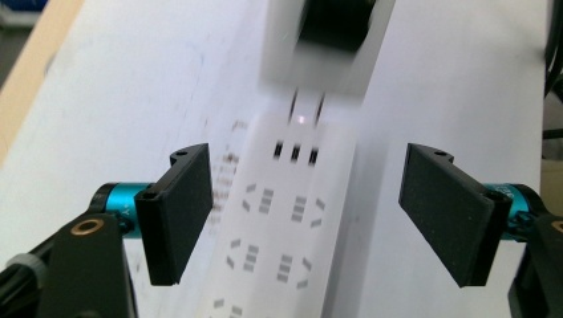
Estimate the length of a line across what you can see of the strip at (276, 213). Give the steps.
Real size ~ 8.3 cm
Edge pixels: (228, 203), (337, 226)
Size in pixels = sqrt((337 - 228)**2 + (226 - 203)**2) = 111 px
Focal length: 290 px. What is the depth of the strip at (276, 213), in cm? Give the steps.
Depth = focal length * real size / size in pixels = 290 * 8.3 / 111 = 21.7 cm
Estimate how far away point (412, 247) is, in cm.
21.3
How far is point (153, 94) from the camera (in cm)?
30.2
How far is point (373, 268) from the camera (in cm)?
21.4
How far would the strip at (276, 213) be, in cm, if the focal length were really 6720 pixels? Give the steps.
Depth = focal length * real size / size in pixels = 6720 * 8.3 / 111 = 502.5 cm
